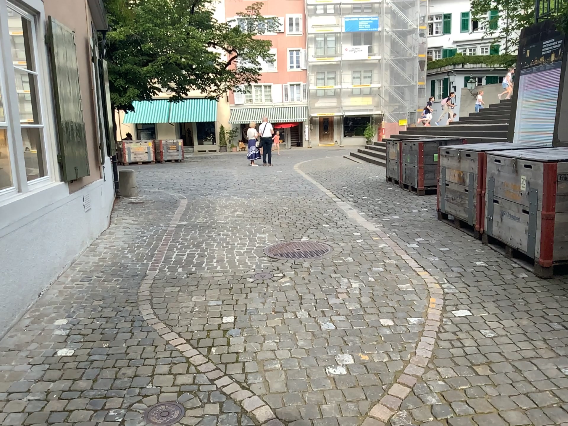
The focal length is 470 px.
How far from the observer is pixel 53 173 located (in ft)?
14.3

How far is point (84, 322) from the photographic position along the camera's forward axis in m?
3.27

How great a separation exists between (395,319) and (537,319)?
0.91 m

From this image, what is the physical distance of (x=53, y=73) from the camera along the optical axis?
431 centimetres

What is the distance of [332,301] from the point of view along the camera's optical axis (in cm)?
357

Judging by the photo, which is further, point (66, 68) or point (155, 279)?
point (66, 68)

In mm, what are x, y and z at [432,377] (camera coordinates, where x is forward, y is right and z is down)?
(2494, 812, 868)

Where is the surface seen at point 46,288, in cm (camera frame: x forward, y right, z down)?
(380, -188, 61)

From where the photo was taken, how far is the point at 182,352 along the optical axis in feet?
9.38

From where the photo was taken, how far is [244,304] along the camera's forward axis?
359cm

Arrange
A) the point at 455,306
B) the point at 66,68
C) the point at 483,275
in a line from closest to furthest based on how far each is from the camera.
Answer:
the point at 455,306 → the point at 483,275 → the point at 66,68

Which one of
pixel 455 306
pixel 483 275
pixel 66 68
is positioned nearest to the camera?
pixel 455 306

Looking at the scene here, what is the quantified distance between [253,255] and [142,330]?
1.83 m

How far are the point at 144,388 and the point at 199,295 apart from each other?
4.37 ft

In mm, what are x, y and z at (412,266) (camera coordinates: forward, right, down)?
(4324, 1225, 487)

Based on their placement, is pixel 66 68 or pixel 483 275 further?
pixel 66 68

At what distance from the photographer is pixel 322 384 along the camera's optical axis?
8.15ft

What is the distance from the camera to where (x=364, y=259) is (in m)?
4.57

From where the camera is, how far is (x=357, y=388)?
2.43 metres

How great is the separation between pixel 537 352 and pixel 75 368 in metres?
2.63

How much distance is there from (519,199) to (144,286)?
3292 millimetres

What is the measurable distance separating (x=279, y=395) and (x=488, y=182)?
131 inches
